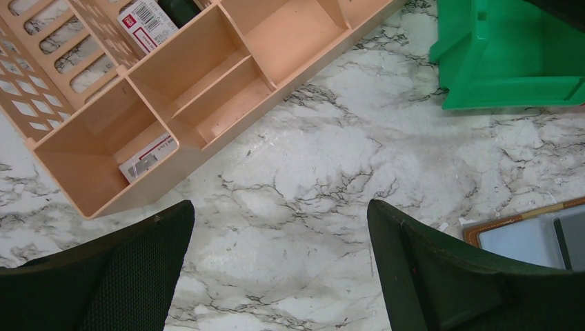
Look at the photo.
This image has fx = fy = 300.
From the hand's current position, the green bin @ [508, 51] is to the right.
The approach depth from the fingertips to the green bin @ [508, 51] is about 7 inches.
